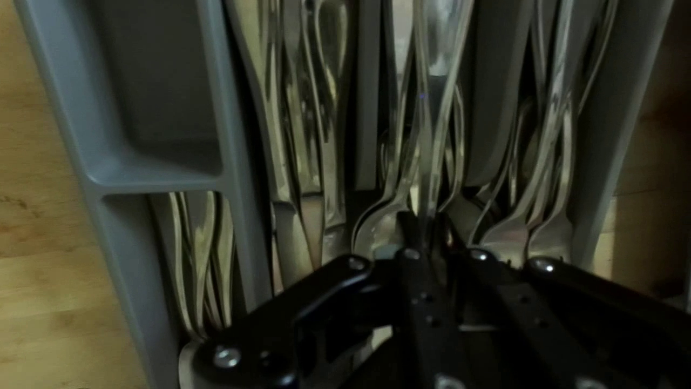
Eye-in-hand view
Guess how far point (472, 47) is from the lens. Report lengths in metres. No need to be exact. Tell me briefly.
I'd say 0.19 m.

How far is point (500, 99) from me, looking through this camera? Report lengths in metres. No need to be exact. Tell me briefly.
It's 0.18 m away.

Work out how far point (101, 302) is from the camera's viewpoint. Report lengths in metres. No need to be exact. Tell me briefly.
It's 0.27 m away.

